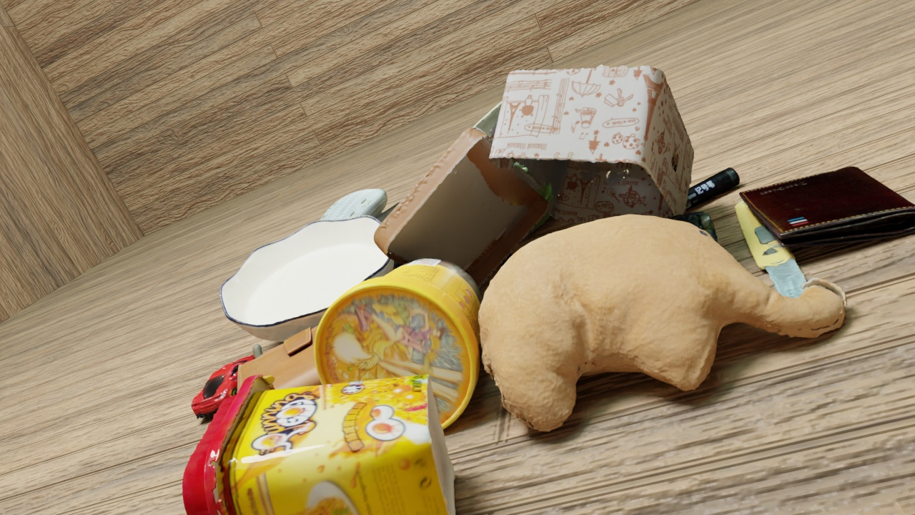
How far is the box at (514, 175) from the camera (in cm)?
58.2
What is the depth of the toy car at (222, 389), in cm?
70.5
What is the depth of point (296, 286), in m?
0.719
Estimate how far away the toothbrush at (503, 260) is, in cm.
76.1
